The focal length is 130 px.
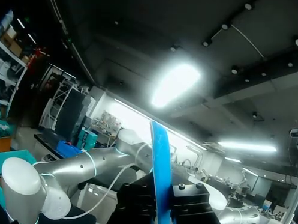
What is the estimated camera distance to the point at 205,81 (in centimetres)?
213.1

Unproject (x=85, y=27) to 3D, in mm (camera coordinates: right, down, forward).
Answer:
(-1443, -1878, 2066)

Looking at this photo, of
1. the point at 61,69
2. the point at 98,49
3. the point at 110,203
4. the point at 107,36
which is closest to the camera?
the point at 110,203

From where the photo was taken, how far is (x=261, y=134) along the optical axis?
2.241 metres

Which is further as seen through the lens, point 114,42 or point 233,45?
point 114,42

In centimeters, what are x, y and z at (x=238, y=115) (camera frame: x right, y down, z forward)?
(199.0, 4.0, 233.1)

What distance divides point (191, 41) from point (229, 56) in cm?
58.5

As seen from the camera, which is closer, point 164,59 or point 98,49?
point 164,59

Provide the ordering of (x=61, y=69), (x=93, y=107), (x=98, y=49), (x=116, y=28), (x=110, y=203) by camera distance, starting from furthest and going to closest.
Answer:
(x=93, y=107) → (x=61, y=69) → (x=98, y=49) → (x=116, y=28) → (x=110, y=203)

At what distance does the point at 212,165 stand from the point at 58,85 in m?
6.733

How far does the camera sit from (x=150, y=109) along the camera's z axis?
185.73 inches

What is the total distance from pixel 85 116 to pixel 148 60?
159.3cm

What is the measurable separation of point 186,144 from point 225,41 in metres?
4.332

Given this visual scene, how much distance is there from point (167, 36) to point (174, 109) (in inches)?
96.69

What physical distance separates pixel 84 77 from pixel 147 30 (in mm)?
3519

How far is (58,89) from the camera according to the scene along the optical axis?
123.45 inches

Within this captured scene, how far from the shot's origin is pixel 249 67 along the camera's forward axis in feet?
4.145

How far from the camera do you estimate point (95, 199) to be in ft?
5.128

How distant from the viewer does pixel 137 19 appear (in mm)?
1631

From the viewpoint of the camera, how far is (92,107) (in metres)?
4.628

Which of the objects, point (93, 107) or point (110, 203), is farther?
point (93, 107)

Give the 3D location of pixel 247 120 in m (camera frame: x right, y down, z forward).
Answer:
(2.244, 0.158, 2.266)

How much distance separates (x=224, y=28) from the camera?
1049 millimetres
